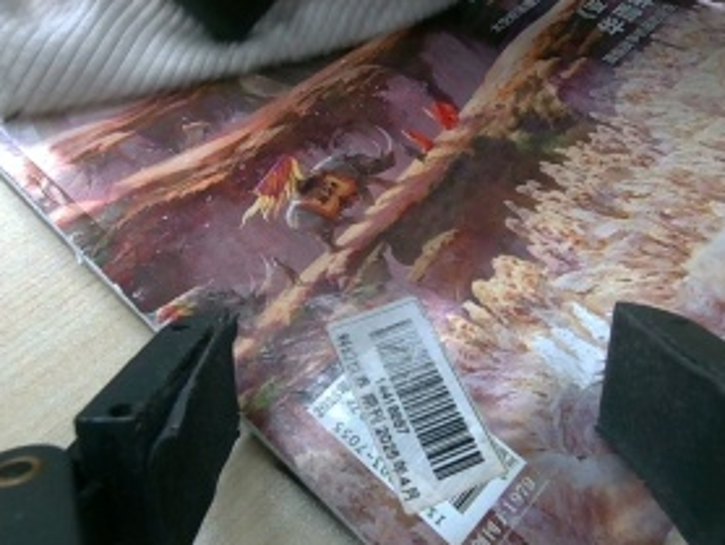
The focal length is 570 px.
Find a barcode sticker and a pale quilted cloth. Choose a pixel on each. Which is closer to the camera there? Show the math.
Barcode sticker: at (418, 415), depth ~ 10.4 cm
Pale quilted cloth: at (74, 48), depth ~ 14.6 cm
Comparison: 10.4 < 14.6
Answer: barcode sticker
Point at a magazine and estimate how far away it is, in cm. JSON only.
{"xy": [580, 149], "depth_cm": 14.0}
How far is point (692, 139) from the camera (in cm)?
14.2
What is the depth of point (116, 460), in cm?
6.1
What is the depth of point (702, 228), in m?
0.126
